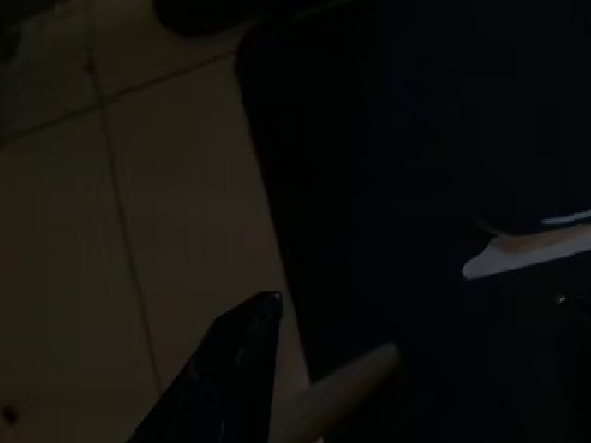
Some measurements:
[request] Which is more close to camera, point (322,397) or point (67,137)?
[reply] That's point (322,397).
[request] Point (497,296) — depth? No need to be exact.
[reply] Estimated at 663 mm.
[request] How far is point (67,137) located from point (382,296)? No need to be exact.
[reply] Close to 433 mm.
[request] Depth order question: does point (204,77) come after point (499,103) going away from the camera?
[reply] Yes
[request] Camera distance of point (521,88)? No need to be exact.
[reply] Depth: 661 mm.
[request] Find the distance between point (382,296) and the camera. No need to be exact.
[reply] Approximately 709 mm.
